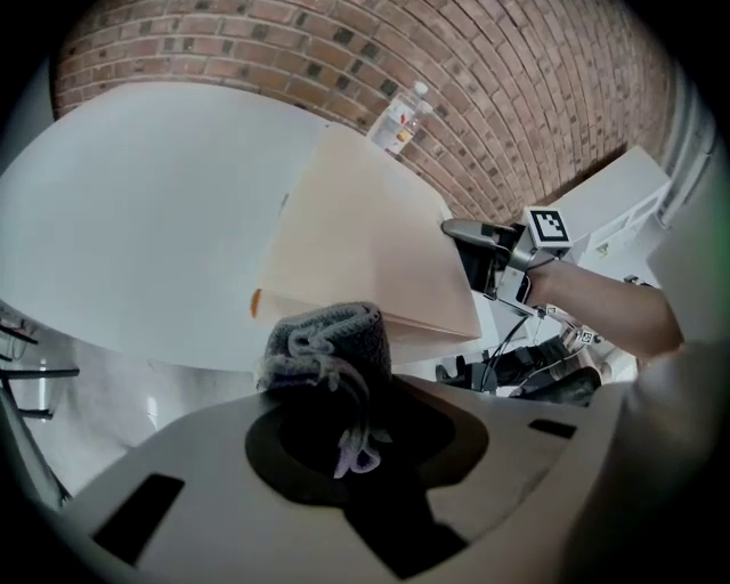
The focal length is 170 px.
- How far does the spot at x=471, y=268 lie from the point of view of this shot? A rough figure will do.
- 261 millimeters
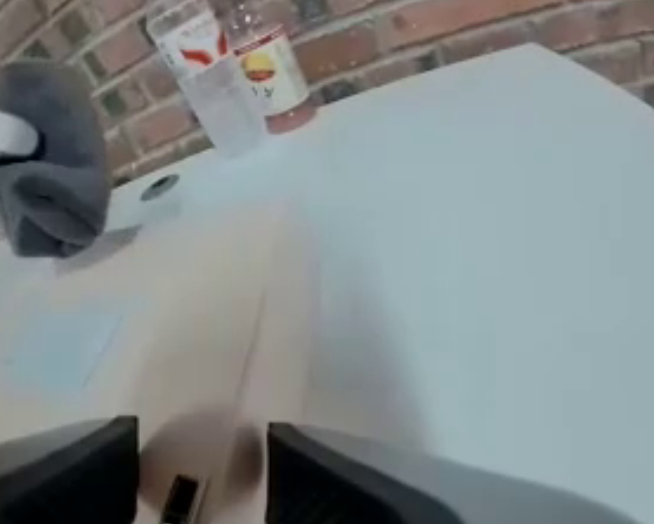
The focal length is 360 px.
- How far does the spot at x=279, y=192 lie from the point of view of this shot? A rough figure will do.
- 311 millimeters
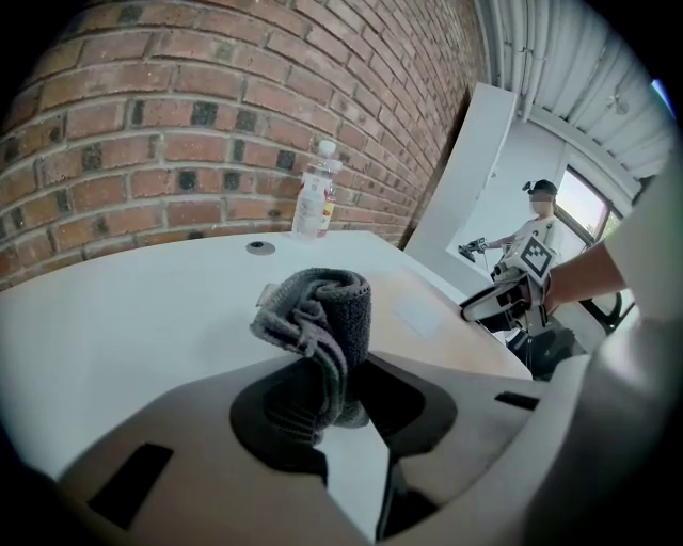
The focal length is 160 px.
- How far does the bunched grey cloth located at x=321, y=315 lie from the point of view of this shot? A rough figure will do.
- 79 millimeters
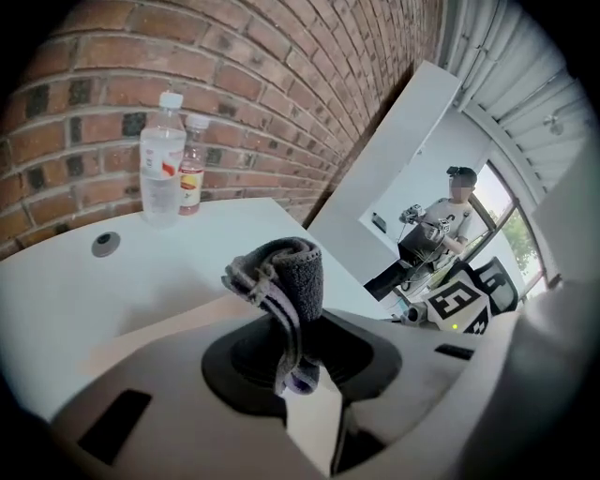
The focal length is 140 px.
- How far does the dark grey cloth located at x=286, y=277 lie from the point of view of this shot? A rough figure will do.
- 84 millimeters
